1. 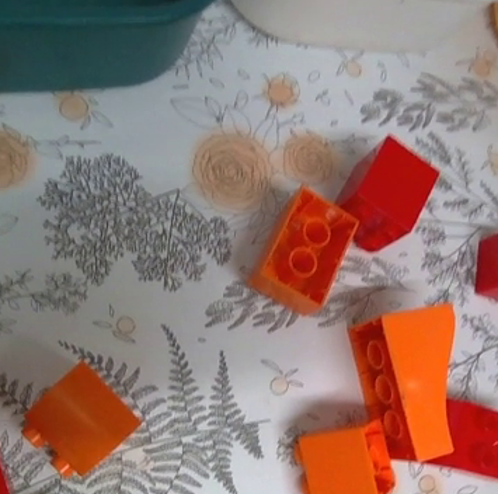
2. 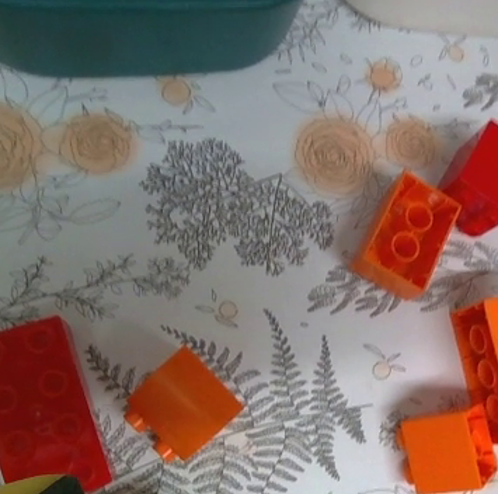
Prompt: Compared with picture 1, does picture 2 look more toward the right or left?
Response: left

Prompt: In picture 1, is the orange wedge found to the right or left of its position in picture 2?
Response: left

